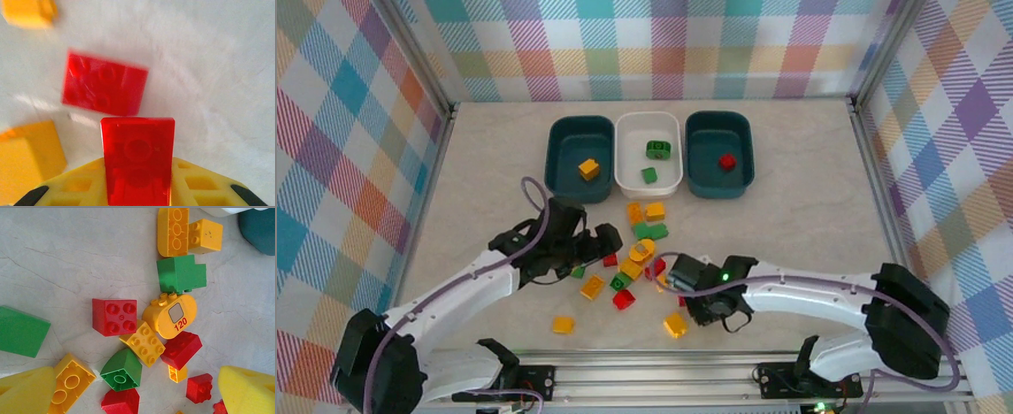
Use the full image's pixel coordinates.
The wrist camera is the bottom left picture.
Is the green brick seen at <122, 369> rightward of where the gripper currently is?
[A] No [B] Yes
[A]
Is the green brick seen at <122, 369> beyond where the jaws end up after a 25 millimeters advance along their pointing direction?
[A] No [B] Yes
[B]
